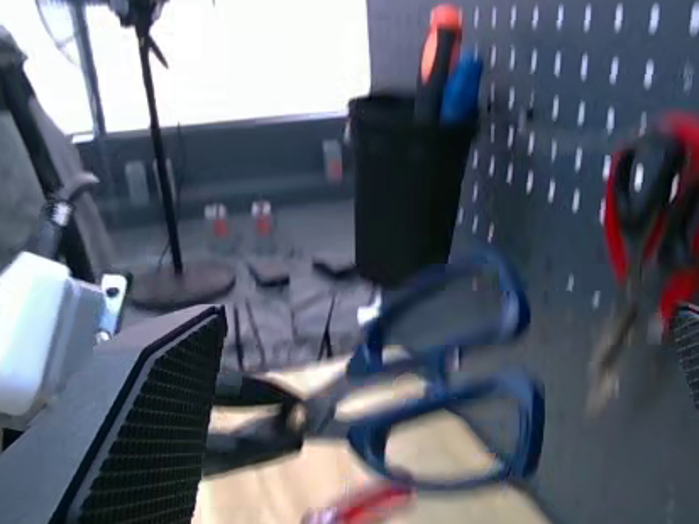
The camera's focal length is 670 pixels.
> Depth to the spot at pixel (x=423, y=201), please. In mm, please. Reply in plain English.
Maybe 381 mm.
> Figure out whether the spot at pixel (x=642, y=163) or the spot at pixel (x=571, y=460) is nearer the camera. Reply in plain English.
The spot at pixel (x=642, y=163) is nearer.
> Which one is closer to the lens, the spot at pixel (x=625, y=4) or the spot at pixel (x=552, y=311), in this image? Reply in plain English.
I'd say the spot at pixel (x=625, y=4).
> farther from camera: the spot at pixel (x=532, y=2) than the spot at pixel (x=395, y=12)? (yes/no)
No
